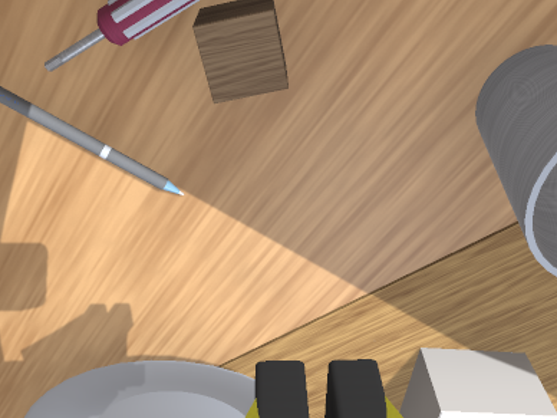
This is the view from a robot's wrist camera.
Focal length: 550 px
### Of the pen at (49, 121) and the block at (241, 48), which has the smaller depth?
The block

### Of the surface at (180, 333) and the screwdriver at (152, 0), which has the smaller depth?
The screwdriver at (152, 0)

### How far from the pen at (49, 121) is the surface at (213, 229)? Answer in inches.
About 4.5 in

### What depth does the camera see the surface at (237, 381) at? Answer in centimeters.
About 39.7 cm

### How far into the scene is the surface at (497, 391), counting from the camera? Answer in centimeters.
About 37.8 cm

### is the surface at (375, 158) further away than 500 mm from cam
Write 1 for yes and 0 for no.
0

